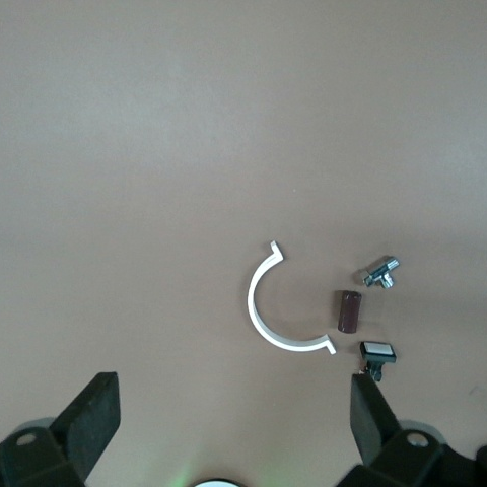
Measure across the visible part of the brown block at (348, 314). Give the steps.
True span ≈ 6.6 cm
Edges: (346, 333), (352, 291)
Span in pixels = √((352 - 346)² + (333 - 291)²) = 42 px
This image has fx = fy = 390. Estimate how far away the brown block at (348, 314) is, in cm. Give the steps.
Distance = focal length · true span / span in pixels = 390 · 6.6 / 42 = 61.3 cm
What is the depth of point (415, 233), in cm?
59.4
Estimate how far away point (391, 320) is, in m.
0.623
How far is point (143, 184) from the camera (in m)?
0.597
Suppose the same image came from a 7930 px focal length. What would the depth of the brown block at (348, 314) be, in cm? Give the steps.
Distance = focal length · true span / span in pixels = 7930 · 6.6 / 42 = 1246.1 cm
